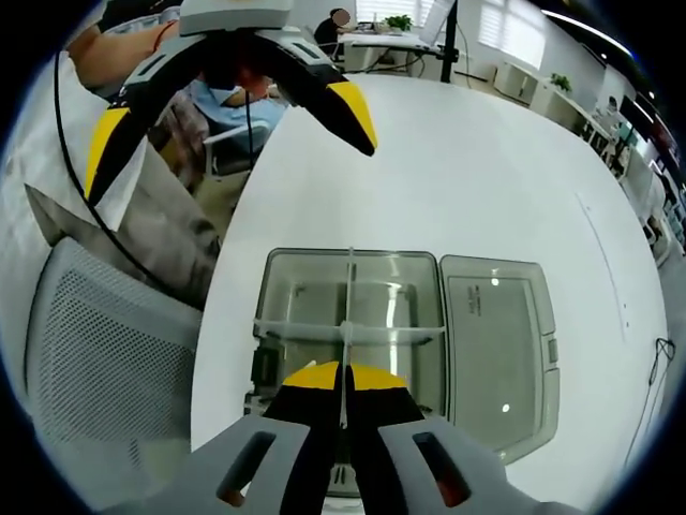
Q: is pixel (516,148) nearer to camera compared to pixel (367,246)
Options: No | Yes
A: No
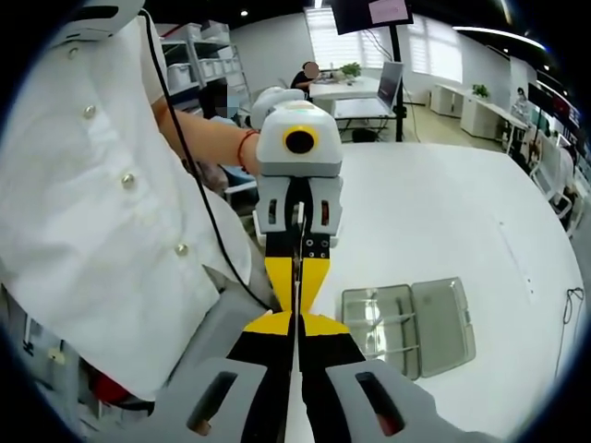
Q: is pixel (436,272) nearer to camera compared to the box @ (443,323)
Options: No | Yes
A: No
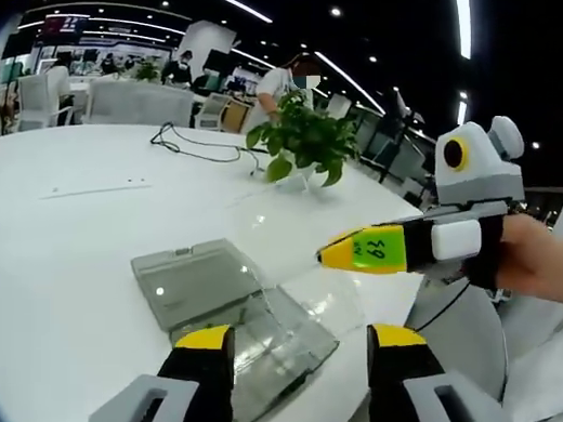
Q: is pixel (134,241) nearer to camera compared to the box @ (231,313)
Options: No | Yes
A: No
